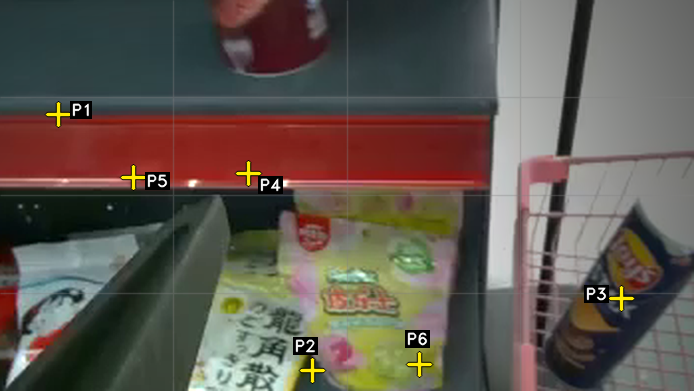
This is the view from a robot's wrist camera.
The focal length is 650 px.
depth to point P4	0.37 m
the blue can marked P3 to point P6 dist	0.24 m
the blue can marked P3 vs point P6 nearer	the blue can marked P3
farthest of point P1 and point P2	point P2
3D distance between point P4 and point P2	0.40 m
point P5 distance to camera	0.39 m
